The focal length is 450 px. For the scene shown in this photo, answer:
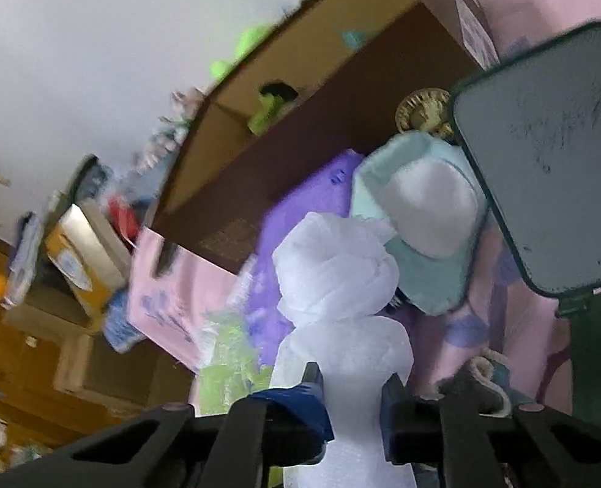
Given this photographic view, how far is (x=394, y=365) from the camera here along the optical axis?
0.132 metres

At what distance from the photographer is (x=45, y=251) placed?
1.132 m

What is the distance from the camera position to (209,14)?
752 millimetres

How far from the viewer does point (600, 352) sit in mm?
162

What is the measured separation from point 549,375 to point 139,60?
3.162ft

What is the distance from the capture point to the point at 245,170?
0.323 m

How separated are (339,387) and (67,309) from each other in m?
1.202

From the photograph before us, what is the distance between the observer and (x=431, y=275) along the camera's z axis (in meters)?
0.235

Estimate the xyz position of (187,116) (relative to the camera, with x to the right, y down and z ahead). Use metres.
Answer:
(-0.245, -0.272, 0.932)

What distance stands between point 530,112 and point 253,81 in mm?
424

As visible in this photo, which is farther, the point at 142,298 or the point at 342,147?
the point at 142,298

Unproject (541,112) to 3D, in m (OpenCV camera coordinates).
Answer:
(0.074, -0.042, 0.124)

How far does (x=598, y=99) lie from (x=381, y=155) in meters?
0.152

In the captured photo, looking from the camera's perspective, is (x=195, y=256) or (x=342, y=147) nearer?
(x=342, y=147)

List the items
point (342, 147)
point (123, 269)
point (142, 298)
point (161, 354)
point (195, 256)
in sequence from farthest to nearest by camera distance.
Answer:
point (161, 354) → point (123, 269) → point (142, 298) → point (195, 256) → point (342, 147)

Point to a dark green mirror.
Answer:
(576, 159)

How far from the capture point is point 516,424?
3.01 inches

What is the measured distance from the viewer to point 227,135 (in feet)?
1.755
